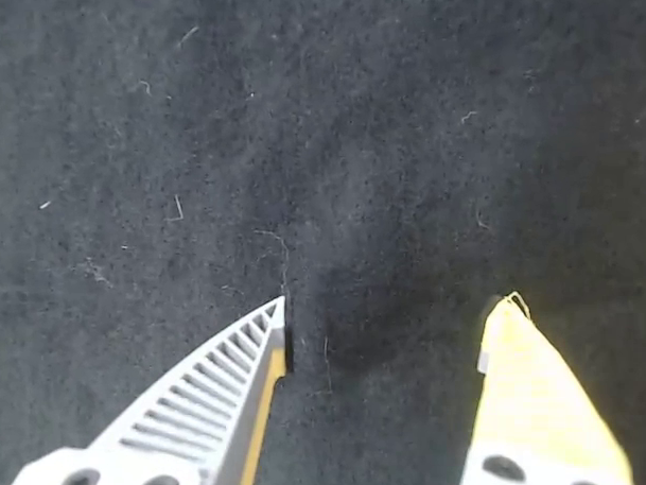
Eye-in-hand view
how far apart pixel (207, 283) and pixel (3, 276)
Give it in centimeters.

7.7 cm

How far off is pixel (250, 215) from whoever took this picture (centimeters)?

14.9 cm

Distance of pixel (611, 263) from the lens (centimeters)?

12.6 cm

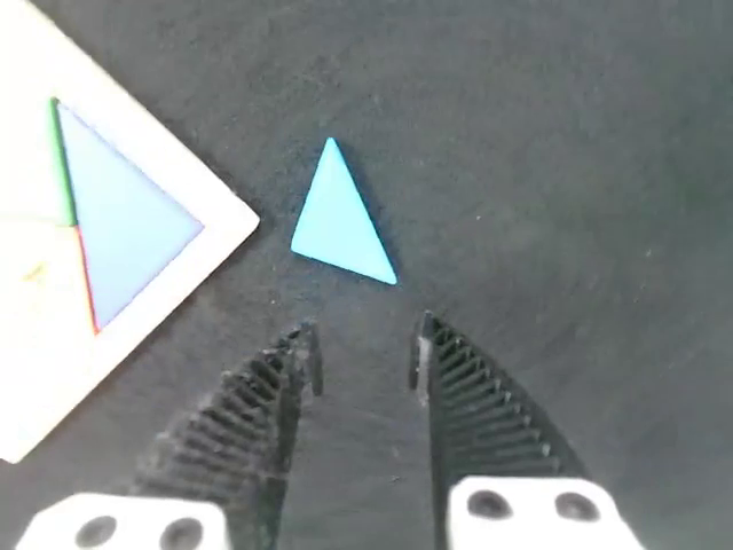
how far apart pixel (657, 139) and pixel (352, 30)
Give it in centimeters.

9.7 cm

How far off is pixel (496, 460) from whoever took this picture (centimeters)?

8.7 cm

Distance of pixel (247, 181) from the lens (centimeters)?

15.5 cm

